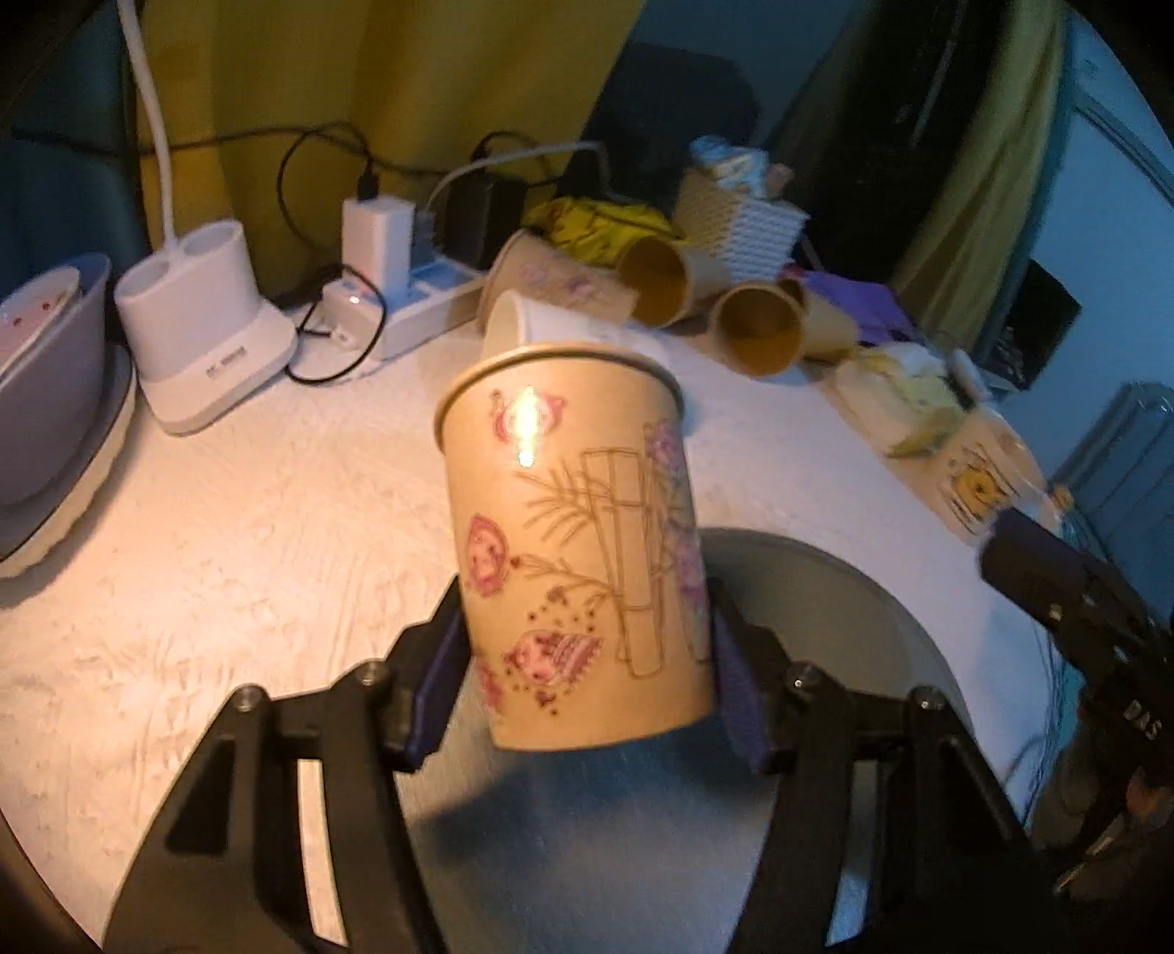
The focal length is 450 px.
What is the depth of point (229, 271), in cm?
17.7
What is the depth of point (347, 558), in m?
0.16
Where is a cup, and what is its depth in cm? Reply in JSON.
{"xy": [560, 442], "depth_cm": 9.0}
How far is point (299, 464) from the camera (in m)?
0.18
